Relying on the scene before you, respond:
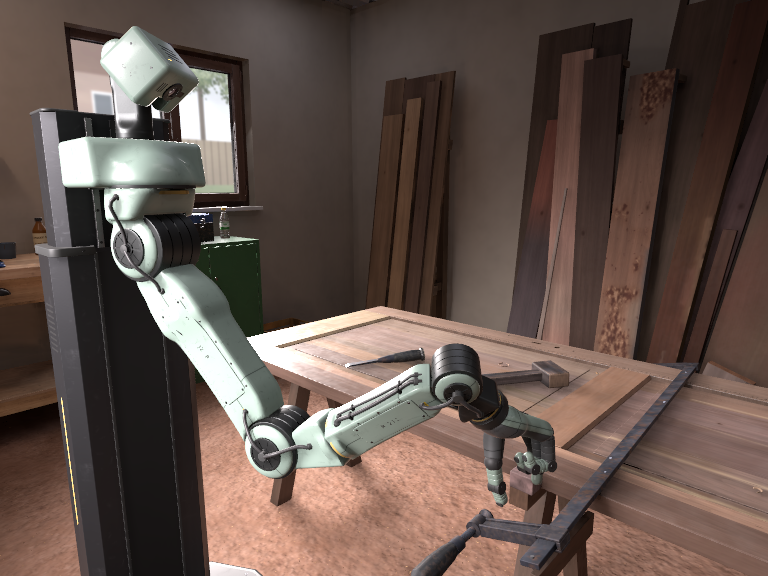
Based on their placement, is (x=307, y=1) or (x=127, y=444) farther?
(x=307, y=1)

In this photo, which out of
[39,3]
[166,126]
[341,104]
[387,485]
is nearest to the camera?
[166,126]

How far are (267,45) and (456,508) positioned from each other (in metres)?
3.478

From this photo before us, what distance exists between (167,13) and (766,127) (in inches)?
134.93

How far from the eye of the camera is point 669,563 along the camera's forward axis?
1.720m

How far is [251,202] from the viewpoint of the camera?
4.011 meters

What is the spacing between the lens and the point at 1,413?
8.122ft

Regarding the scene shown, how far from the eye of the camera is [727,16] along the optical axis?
2.406 meters

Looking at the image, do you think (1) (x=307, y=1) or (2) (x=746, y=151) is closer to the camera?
(2) (x=746, y=151)

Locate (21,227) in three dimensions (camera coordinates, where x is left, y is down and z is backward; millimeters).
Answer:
(2054, -343, -2898)

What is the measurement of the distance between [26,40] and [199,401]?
2.221 metres

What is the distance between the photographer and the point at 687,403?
4.350 ft

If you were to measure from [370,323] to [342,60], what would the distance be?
10.247 ft

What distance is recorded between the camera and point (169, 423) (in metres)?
1.115

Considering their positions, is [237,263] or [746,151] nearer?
[746,151]

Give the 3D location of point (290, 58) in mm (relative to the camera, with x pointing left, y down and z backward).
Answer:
(736, -1808, -4028)

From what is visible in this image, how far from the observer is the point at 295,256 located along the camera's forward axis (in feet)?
14.148

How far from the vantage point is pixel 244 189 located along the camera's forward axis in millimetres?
3955

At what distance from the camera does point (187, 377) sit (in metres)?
1.132

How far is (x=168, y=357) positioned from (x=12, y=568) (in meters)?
1.263

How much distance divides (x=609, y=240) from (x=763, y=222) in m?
0.616

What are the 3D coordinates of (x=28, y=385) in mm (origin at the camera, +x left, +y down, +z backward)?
(1838, 504, -2644)

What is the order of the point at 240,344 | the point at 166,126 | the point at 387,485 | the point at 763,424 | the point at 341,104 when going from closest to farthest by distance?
the point at 240,344 < the point at 166,126 < the point at 763,424 < the point at 387,485 < the point at 341,104
